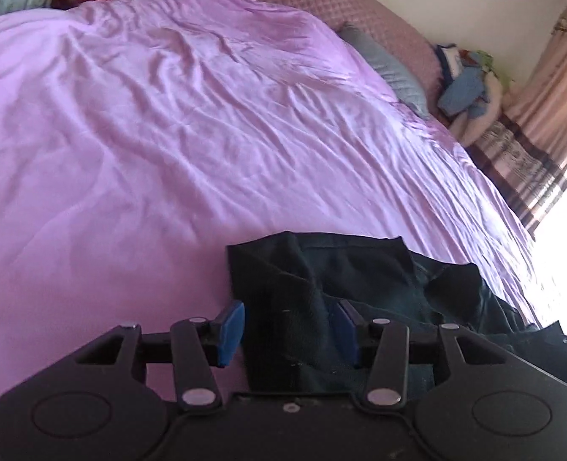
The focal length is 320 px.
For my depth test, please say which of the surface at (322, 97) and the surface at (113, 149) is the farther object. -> My answer is the surface at (322, 97).
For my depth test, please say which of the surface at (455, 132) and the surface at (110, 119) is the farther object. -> My answer is the surface at (455, 132).
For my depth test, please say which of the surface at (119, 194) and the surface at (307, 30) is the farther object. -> My answer is the surface at (307, 30).
